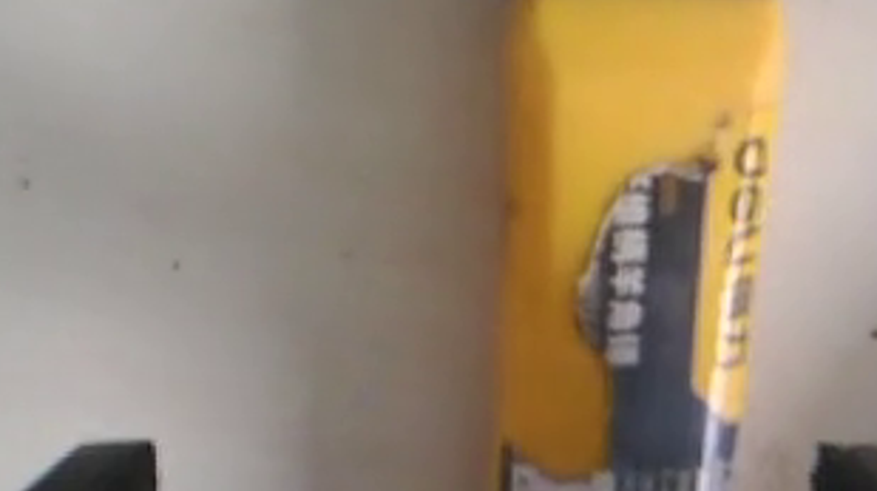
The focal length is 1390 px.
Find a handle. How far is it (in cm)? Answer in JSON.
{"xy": [642, 86], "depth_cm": 12.1}
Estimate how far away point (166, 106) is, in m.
0.137
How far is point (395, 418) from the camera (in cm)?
14.8
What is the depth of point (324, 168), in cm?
14.1
